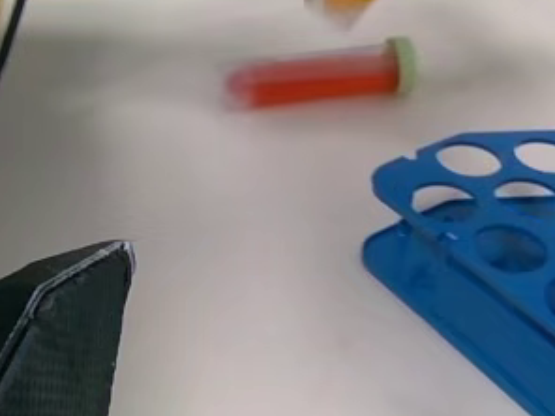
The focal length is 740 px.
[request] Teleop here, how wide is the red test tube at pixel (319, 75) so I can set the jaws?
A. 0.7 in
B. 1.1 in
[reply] B. 1.1 in
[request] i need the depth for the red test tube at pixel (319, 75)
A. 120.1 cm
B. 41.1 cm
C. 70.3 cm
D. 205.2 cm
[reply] B. 41.1 cm
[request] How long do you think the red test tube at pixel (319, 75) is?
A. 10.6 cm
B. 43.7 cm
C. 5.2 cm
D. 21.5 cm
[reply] A. 10.6 cm
